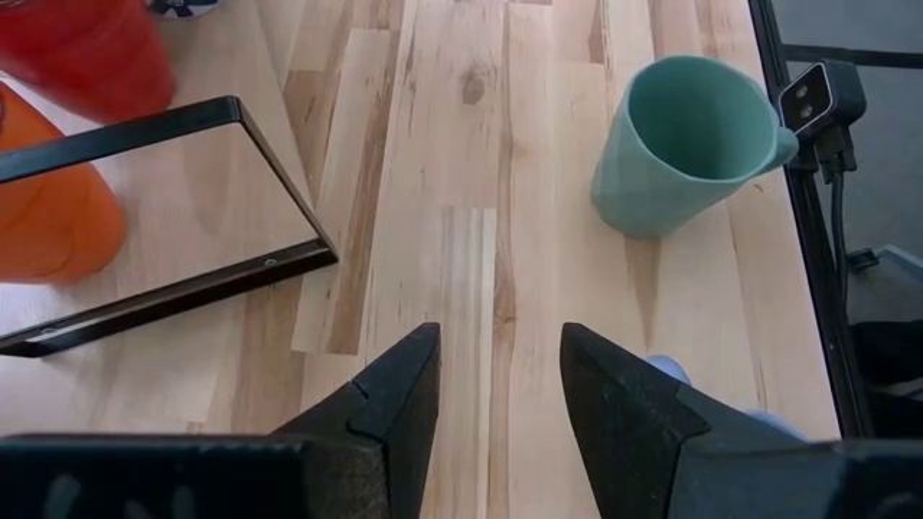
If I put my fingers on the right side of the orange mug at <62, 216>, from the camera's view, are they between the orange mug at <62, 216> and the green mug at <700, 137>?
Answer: Yes.
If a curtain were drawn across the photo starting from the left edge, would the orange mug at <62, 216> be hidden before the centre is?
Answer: Yes.
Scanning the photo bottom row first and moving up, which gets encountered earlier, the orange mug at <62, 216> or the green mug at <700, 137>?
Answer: The orange mug.
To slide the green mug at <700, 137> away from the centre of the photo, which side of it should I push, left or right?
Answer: Left.
